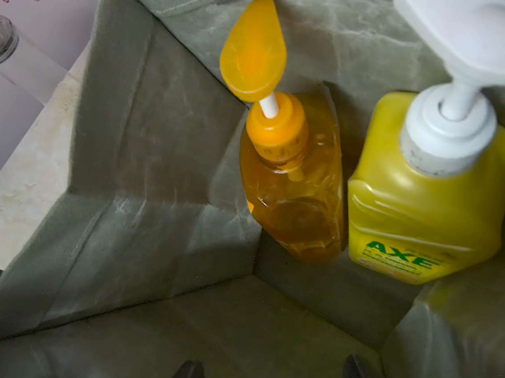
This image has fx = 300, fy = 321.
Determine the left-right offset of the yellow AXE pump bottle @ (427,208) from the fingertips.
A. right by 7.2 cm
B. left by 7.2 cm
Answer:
A
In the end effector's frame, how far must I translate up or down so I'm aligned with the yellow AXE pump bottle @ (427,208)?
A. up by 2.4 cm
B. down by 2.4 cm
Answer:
A
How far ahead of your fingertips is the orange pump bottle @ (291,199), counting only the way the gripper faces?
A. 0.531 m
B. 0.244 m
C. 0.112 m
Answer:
C
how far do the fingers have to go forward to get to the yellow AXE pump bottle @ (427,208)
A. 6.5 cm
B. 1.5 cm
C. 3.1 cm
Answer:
A
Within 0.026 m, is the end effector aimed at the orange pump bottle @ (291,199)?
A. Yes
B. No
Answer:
A
